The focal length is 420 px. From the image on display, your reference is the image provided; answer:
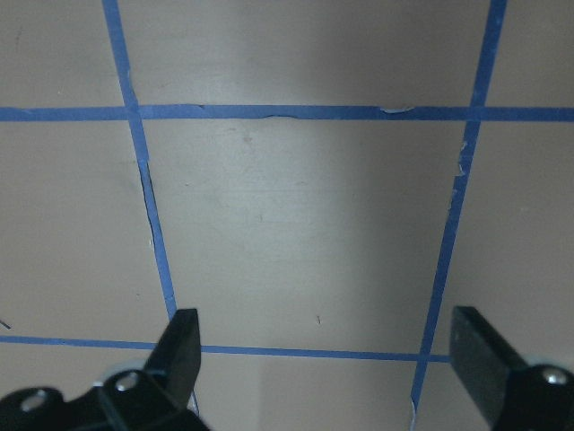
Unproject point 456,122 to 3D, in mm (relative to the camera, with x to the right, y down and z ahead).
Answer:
(112, -63, 290)

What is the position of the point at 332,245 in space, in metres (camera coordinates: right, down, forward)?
(0.031, 0.026, 0.344)

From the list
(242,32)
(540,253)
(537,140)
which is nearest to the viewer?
(242,32)

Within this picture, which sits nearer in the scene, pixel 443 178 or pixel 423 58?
pixel 423 58

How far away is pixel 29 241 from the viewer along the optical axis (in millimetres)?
362

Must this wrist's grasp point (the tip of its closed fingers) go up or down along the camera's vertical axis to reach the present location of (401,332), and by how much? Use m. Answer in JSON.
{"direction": "down", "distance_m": 0.071}

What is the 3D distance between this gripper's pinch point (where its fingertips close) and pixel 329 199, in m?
0.173

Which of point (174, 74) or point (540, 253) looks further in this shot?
point (540, 253)

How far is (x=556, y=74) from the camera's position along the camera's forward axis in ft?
0.887

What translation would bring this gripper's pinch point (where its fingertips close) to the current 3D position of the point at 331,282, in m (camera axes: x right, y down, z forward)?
(0.021, 0.020, 0.204)

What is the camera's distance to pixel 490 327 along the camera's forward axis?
0.125 m

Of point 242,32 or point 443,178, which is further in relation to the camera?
point 443,178

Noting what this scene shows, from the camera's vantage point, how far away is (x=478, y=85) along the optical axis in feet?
0.909

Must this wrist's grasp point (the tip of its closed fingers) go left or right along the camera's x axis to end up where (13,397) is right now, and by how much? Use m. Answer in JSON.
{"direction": "left", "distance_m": 0.074}

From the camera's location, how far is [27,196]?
1.115 ft

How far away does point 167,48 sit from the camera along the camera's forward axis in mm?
277

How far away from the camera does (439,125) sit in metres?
0.291

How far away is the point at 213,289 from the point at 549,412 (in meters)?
0.320

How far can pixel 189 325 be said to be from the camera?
13.1 centimetres

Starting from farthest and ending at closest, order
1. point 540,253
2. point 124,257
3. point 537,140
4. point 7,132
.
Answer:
point 124,257
point 540,253
point 7,132
point 537,140

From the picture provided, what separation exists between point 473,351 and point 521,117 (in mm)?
218

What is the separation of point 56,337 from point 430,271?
36.7cm

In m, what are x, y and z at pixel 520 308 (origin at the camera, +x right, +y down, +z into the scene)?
(0.198, 0.082, 0.366)

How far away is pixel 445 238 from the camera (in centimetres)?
33.5

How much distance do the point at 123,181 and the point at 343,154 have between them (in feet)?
0.565

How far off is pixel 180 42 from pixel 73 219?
17.6 centimetres

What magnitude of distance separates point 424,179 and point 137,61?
21.8 cm
